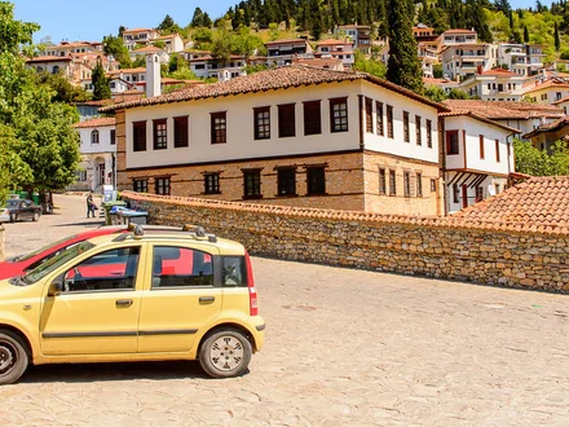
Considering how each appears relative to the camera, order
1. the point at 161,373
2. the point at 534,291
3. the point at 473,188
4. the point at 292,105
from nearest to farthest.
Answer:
the point at 161,373 < the point at 534,291 < the point at 292,105 < the point at 473,188

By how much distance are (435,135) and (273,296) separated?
24.5 meters

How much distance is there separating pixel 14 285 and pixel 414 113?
2890cm

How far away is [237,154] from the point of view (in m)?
30.8

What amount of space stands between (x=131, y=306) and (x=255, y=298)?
60.0 inches

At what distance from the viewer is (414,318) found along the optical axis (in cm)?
1243

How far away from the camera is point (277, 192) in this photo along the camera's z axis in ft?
97.6

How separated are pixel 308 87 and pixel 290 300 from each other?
1665 cm

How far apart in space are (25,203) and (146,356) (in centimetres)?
3279

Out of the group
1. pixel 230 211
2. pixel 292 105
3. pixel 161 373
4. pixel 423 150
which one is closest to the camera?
pixel 161 373

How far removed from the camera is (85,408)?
20.6 feet

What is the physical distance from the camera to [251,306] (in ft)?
25.0

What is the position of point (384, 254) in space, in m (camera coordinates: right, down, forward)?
(3.12, 1.27, 19.83)

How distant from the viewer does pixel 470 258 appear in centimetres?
1840

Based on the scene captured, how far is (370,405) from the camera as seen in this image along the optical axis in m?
6.70

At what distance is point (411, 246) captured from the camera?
761 inches

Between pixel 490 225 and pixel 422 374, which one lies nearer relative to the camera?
pixel 422 374

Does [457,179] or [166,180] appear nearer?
[166,180]

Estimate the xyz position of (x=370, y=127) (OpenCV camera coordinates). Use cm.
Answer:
(388, -388, 2862)

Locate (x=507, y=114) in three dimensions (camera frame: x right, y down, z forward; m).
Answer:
(20.36, -9.04, 58.30)

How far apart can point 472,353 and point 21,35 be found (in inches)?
439

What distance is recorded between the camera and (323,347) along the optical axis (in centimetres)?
955

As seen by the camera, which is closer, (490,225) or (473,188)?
(490,225)
